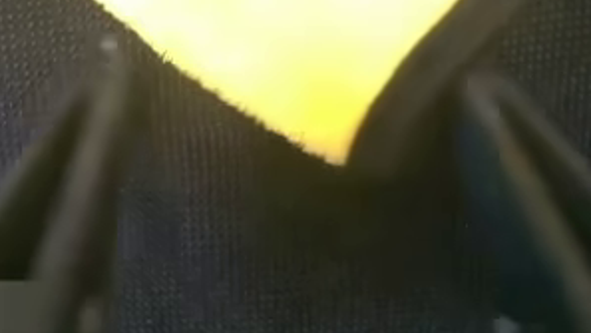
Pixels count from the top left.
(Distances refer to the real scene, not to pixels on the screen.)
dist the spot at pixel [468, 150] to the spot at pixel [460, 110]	0.008 meters
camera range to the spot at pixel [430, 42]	0.124 meters
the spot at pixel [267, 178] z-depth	0.130 meters
